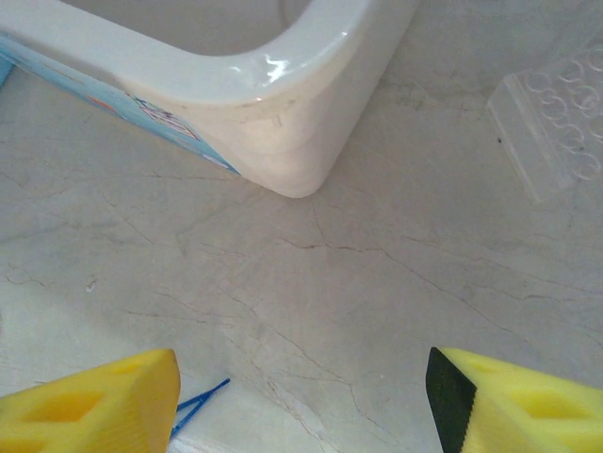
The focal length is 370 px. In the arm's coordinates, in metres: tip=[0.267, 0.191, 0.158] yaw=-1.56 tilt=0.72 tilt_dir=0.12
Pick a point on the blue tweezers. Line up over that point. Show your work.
Blue tweezers: pixel (200, 401)
Where the gripper would land: (326, 342)
Error right in the image ≈ -0.081 m
Error up in the image ≈ -0.036 m
Image right, in the arm's axes = (cos(yaw), sin(yaw)) = (cos(-1.56), sin(-1.56)) = (0.011, -1.000)
Image up, in the arm's axes = (-sin(yaw), cos(yaw)) = (1.000, 0.011)
Move = error right × image right + error up × image up = -0.081 × (0.011, -1.000) + (-0.036) × (1.000, 0.011) = (-0.037, 0.081) m
New position = tip + move = (0.267, 0.191) + (-0.037, 0.081) = (0.230, 0.272) m
Length of the move = √((-0.037)² + 0.081²) = 0.089 m
Lined up to begin with (within 0.02 m)? 0.089 ≥ 0.02, so no
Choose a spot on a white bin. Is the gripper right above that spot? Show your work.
White bin: pixel (293, 142)
Where the gripper would land: (326, 342)
Error right in the image ≈ -0.006 m
Error up in the image ≈ 0.081 m
Image right, in the arm's axes = (cos(yaw), sin(yaw)) = (cos(-1.56), sin(-1.56)) = (0.011, -1.000)
Image up, in the arm's axes = (-sin(yaw), cos(yaw)) = (1.000, 0.011)
Move = error right × image right + error up × image up = -0.006 × (0.011, -1.000) + 0.081 × (1.000, 0.011) = (0.081, 0.007) m
New position = tip + move = (0.267, 0.191) + (0.081, 0.007) = (0.348, 0.198) m
Length of the move = √(0.081² + 0.007²) = 0.081 m
Lined up (within 0.02 m)? 0.081 ≥ 0.02, so no
